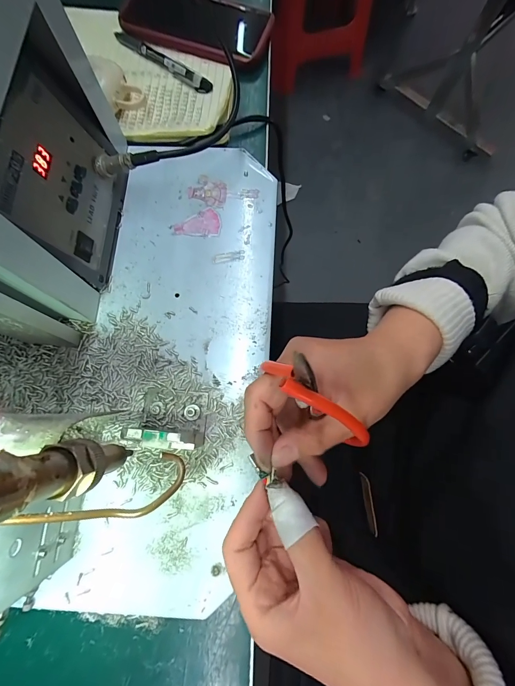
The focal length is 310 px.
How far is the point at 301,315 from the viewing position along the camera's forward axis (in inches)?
20.33

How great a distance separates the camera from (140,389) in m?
0.250

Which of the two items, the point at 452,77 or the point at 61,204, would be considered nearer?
the point at 61,204

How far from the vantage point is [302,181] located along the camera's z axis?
1236 millimetres

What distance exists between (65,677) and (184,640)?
0.084 m

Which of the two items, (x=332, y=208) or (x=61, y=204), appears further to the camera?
(x=332, y=208)

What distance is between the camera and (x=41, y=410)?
0.806ft

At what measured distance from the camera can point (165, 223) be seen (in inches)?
11.36

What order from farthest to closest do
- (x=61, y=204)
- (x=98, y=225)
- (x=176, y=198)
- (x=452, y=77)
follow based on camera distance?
1. (x=452, y=77)
2. (x=176, y=198)
3. (x=98, y=225)
4. (x=61, y=204)

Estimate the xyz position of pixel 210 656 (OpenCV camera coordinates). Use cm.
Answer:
(-3.3, 22.3, 22.1)

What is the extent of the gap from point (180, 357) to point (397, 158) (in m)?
1.292

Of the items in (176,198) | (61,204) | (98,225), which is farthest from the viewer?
(176,198)

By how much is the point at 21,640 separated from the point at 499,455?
0.340 metres

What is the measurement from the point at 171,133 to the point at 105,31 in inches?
6.88

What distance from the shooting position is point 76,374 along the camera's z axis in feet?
0.827

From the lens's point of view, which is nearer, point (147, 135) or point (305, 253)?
point (147, 135)

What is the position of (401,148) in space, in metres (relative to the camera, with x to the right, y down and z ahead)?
(0.536, -0.727, 1.161)

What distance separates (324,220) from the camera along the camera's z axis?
1.304 m

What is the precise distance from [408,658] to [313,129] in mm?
1599

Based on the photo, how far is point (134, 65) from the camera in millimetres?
350

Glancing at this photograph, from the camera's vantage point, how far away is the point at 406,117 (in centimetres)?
120.8

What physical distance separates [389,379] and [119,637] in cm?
26.2

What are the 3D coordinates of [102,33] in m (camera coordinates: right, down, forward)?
(-0.178, -0.355, 0.358)
